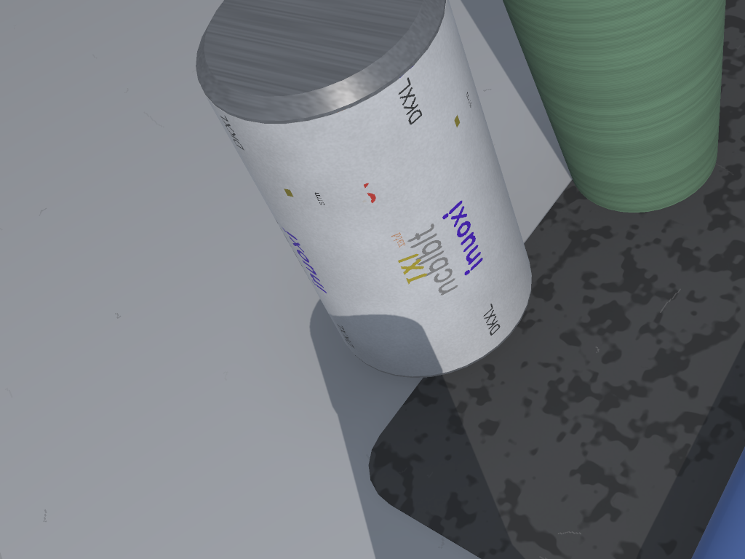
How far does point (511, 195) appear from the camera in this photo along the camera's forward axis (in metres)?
0.38

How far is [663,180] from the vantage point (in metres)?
0.35

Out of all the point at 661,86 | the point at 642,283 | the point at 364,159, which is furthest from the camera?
the point at 642,283

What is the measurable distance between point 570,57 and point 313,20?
78 millimetres

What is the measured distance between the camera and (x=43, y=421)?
1.265 ft

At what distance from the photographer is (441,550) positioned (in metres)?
0.31

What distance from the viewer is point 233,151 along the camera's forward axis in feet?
1.45

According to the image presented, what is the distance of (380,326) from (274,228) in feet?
0.32

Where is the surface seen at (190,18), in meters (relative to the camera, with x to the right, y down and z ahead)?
(-0.083, -0.120, 0.508)

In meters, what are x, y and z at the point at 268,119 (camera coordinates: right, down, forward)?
(-0.024, -0.038, 0.261)

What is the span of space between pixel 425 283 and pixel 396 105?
6.3 centimetres

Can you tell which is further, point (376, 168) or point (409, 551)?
point (409, 551)

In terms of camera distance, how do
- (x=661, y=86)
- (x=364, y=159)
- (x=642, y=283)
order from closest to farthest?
(x=364, y=159), (x=661, y=86), (x=642, y=283)

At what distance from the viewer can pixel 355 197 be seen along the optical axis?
279 millimetres

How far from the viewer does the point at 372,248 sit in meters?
0.29

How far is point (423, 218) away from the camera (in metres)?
0.29

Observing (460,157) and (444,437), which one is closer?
(460,157)

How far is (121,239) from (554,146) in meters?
0.17

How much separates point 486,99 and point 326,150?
0.542 ft

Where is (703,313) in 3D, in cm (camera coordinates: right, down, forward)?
(9.9, 1.0, 33.2)

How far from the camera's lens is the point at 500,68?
1.395ft

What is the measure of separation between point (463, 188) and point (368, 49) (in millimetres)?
52
